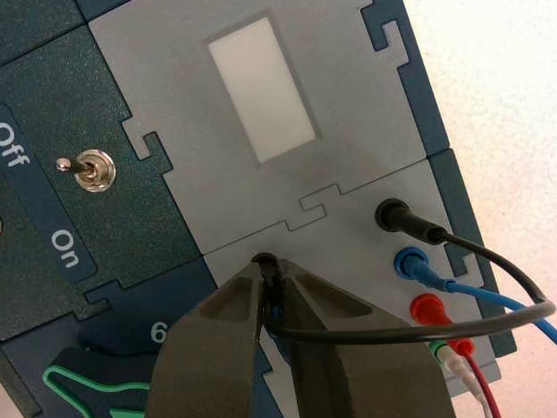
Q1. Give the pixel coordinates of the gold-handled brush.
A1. not found

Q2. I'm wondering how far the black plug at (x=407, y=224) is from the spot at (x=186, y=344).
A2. about 3.7 in

